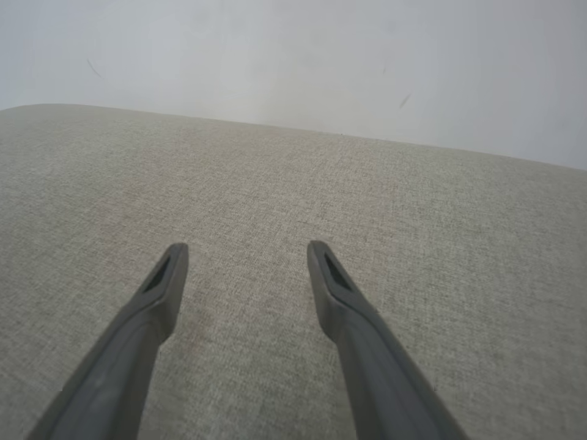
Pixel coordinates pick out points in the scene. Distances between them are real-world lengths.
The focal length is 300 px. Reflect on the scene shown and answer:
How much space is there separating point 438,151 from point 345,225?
15.1 cm

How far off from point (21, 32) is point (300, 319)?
81.6cm

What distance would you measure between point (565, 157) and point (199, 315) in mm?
487

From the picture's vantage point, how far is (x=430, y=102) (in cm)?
41.4

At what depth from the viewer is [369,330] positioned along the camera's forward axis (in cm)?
7.3

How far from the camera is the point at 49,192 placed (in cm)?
17.8

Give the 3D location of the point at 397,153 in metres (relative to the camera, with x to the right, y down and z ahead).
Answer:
(0.082, -0.053, 0.251)

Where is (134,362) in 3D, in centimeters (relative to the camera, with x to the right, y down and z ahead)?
(-3.7, 3.3, 6.6)

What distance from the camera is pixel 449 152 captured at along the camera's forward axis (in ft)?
0.87

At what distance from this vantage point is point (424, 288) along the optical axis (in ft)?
0.43

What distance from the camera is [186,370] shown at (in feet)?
0.33

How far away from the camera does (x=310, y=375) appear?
0.10 metres

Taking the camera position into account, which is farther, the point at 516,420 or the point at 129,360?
the point at 516,420

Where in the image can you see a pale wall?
(258, 55)

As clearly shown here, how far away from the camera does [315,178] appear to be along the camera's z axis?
8.05 inches

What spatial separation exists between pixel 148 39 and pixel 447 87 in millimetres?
461

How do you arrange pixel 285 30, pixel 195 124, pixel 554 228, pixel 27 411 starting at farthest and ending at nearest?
1. pixel 285 30
2. pixel 195 124
3. pixel 554 228
4. pixel 27 411
